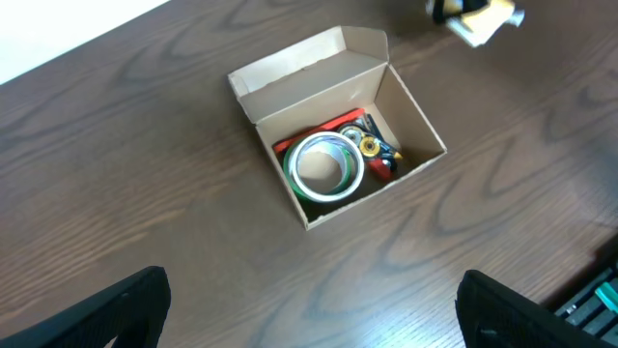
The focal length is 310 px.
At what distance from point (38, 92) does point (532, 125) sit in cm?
80.1

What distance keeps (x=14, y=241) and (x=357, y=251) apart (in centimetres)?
49.4

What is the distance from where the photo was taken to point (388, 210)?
457 millimetres

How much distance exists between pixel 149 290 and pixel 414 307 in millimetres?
408

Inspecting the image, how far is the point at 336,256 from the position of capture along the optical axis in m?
0.44

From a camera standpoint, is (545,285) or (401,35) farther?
(401,35)

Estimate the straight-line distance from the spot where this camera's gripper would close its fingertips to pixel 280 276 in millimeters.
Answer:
357

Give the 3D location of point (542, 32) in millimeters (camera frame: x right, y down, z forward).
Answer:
(399, -245, 534)

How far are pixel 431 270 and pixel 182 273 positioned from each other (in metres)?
0.35

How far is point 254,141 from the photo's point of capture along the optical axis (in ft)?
1.59

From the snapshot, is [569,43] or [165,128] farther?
[569,43]

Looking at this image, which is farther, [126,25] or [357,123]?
[126,25]

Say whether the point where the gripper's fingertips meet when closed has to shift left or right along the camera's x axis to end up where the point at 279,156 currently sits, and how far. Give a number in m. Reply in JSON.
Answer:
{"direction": "left", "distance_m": 0.043}

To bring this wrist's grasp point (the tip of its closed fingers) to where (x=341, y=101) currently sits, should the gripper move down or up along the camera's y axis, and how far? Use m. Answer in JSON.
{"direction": "up", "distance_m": 0.137}

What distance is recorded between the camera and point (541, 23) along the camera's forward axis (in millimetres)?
539

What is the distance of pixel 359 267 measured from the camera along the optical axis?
0.44 meters

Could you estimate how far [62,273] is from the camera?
1.434 feet

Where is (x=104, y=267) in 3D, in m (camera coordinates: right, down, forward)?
(-0.291, 0.131, 0.438)

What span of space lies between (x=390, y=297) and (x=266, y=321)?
0.17 metres

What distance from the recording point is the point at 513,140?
1.585ft

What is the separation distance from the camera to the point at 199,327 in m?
0.42

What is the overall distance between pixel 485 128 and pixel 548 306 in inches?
10.49

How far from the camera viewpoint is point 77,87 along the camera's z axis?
512mm

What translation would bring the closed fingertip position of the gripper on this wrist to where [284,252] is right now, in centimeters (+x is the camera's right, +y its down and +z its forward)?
(-3.6, 7.6, 34.7)

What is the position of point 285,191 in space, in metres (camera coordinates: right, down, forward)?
(-0.037, 0.025, 0.464)
